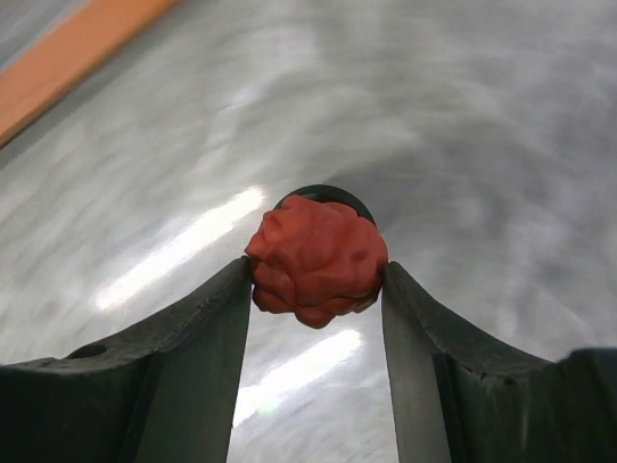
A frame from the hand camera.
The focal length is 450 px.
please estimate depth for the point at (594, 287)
About 195 mm.
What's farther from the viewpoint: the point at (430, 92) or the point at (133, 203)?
The point at (133, 203).
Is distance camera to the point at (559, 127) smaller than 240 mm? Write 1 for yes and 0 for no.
1
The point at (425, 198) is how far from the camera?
About 201 mm.
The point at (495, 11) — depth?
About 184 mm.
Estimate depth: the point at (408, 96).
About 195 mm.
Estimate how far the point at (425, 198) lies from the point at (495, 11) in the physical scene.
About 85 mm.
